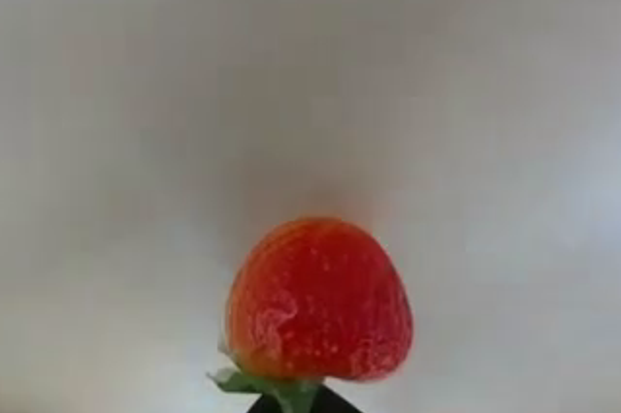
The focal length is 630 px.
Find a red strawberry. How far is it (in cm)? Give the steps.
Pixel: (319, 301)
Edges: (245, 262), (365, 381)
Apparent span = sqrt((365 - 245)^2 + (381 - 262)^2) = 169 px
Real span ≈ 2.5 cm
Distance = focal length * real span / apparent span = 630 * 2.5 / 169 = 9.3 cm
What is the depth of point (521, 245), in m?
0.101
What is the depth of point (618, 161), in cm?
9.1
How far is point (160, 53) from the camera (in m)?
0.081
